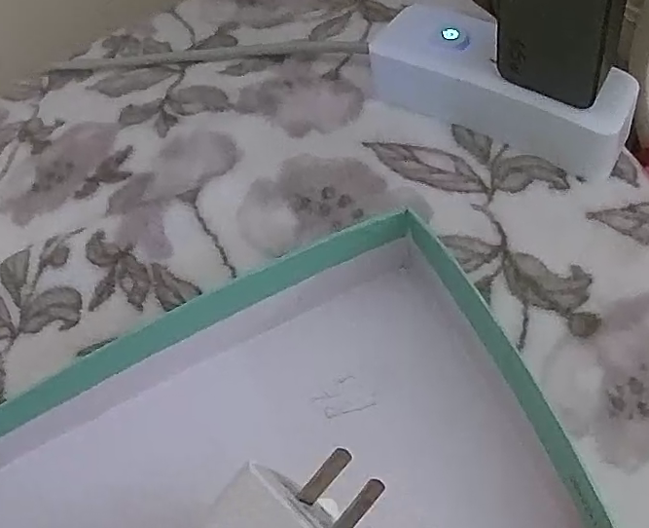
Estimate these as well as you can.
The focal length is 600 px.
<question>Where along the depth axis is the spot at pixel [44, 4], counting from the camera? In metres, please.</question>
<answer>0.377 metres</answer>
<question>how far is it the spot at pixel [44, 4] to the spot at pixel [534, 523]
In metres, please.</question>
<answer>0.437 metres</answer>
<question>I want to know how far the spot at pixel [551, 505] is from the camera. In metres, please.</question>
<answer>0.161 metres</answer>
<question>Does the spot at pixel [36, 219] lie farther from the camera than the spot at pixel [534, 523]?</question>
<answer>yes</answer>
<question>Quick one: the spot at pixel [552, 395] or the spot at pixel [490, 155], which is farther out from the camera?</question>
<answer>the spot at pixel [490, 155]</answer>
<question>Give me the depth of the spot at pixel [619, 452]. In metres, please.</question>
<answer>0.169 metres</answer>
<question>Any idea how far the spot at pixel [36, 219] is from the spot at pixel [551, 505]? In metres, please.</question>
<answer>0.265 metres</answer>
